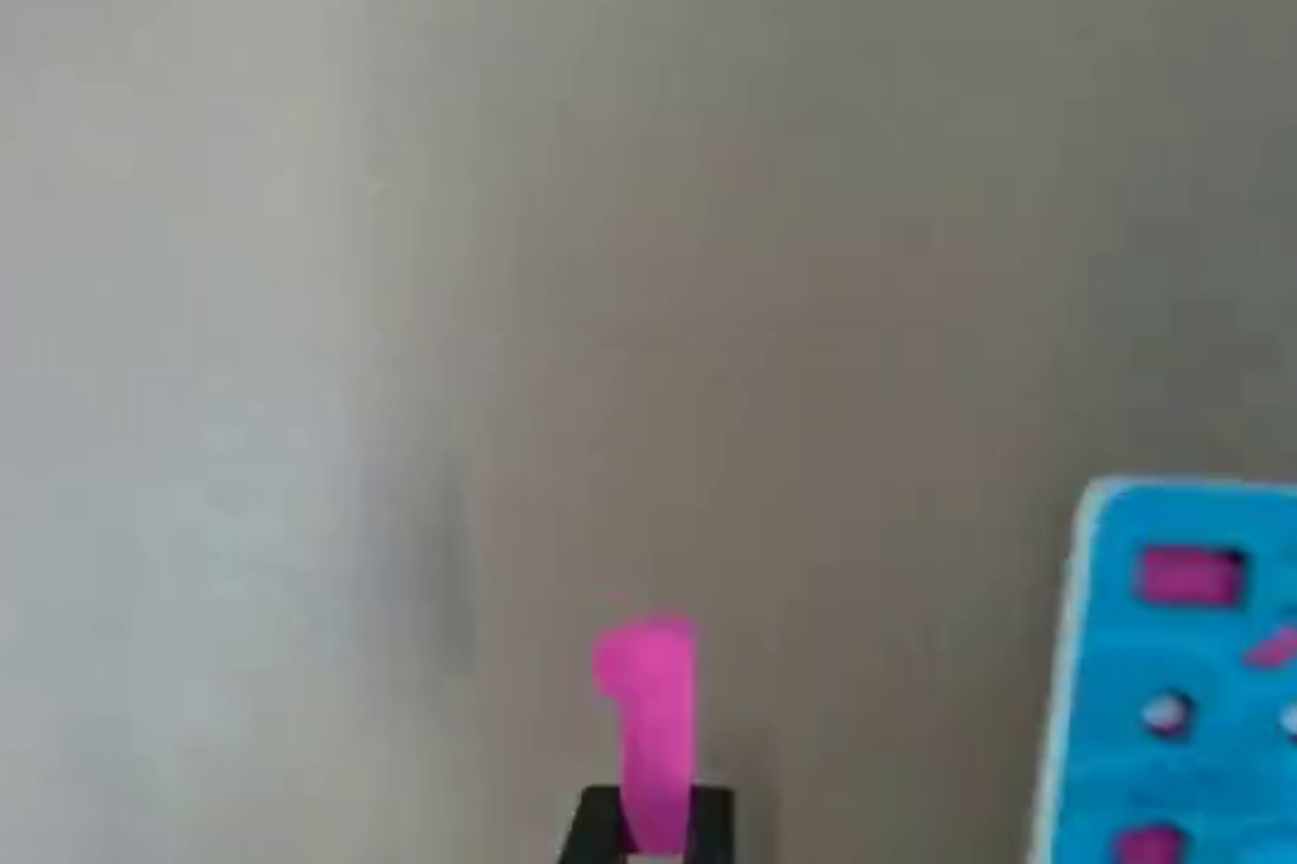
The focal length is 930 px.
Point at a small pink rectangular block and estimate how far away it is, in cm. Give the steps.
Location: (1176, 573)
Opposite edges: (1137, 572), (1242, 579)
Apparent size = √((1242 - 1137)² + (579 - 572)²) = 105 px
Actual size ≈ 2.3 cm
Depth = focal length × actual size / apparent size = 930 × 2.3 / 105 = 20.4 cm
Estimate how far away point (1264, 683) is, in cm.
20.2
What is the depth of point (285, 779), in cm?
21.2
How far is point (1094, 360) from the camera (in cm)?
19.6
